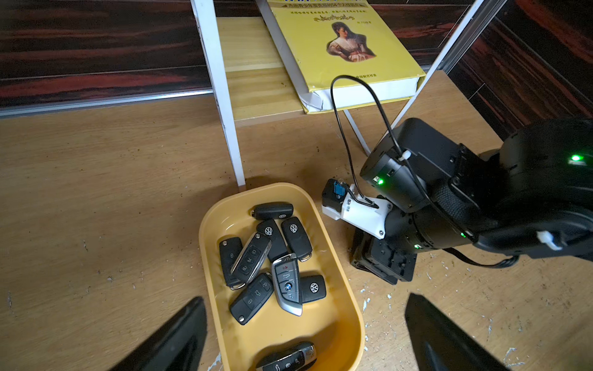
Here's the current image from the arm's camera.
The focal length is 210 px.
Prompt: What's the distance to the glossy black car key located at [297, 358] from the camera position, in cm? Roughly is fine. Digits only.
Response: 27

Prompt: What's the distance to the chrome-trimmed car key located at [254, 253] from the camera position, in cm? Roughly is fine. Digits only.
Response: 31

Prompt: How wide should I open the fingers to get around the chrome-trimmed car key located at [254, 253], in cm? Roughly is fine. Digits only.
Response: 4

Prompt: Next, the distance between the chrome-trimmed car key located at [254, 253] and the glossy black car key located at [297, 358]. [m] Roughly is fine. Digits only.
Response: 0.14

